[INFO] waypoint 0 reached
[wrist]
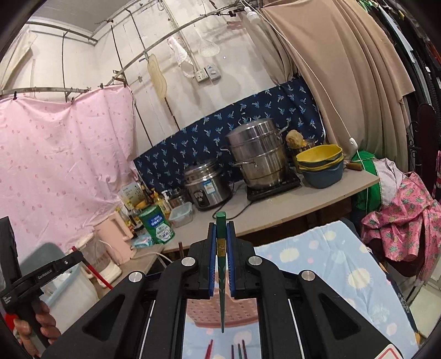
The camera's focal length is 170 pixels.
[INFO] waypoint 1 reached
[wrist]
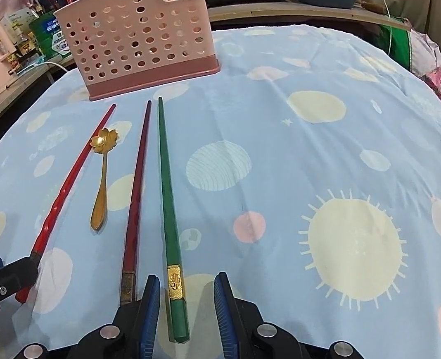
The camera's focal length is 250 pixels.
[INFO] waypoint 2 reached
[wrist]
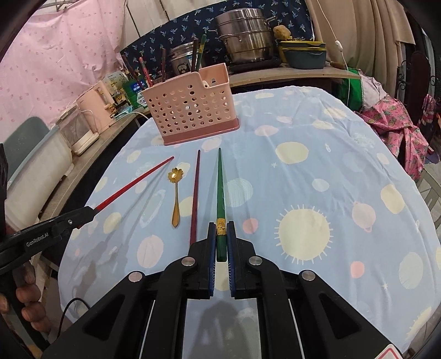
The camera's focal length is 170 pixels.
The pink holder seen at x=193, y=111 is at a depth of 12.8 in.
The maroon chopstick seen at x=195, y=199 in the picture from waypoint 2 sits 9.6 in from the camera.
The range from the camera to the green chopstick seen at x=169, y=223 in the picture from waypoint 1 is 5.8 in.
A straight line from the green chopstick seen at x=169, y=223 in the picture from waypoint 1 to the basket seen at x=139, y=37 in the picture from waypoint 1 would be 9.4 in long.
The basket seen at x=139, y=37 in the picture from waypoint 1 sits 10.4 in from the camera.
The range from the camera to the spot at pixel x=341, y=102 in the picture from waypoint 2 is 13.7 in.
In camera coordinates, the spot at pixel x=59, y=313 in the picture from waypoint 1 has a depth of 4.5 in.
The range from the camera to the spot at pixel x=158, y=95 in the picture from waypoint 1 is 10.9 in.
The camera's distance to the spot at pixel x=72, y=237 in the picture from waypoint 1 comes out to 6.0 in.
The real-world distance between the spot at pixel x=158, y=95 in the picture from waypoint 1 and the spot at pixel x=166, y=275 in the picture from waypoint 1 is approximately 8.5 in.
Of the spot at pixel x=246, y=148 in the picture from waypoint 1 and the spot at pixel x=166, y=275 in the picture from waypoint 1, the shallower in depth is the spot at pixel x=166, y=275 in the picture from waypoint 1.
